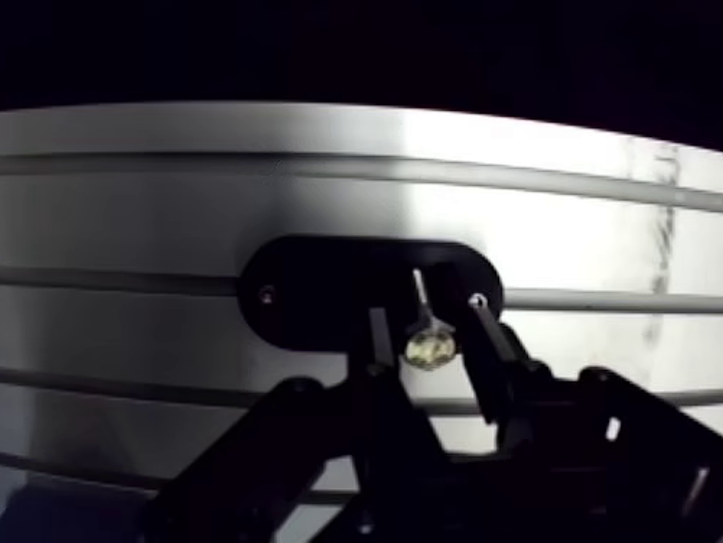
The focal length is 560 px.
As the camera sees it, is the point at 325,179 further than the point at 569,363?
No

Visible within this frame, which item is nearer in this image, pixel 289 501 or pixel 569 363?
pixel 289 501

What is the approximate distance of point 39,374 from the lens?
226 millimetres

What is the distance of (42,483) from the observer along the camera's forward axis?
0.24 metres

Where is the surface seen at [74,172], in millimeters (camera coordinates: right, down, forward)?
(-119, -42, 207)

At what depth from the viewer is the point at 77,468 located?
237mm

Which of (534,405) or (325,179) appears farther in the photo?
(325,179)

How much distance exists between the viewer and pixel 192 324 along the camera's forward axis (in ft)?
0.73

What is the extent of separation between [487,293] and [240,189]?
4.14 inches

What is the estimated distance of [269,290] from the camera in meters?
0.21

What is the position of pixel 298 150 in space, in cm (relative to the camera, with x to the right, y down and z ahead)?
(-2.4, -4.6, 20.9)

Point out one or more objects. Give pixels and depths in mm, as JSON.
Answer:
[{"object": "shiny bolt", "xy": [426, 345], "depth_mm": 185}]

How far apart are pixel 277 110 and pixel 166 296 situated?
88mm

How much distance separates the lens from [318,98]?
207mm

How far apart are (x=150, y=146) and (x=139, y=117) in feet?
0.04

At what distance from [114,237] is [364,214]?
4.06 inches

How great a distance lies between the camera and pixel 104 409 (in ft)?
0.75

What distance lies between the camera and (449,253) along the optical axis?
213 mm
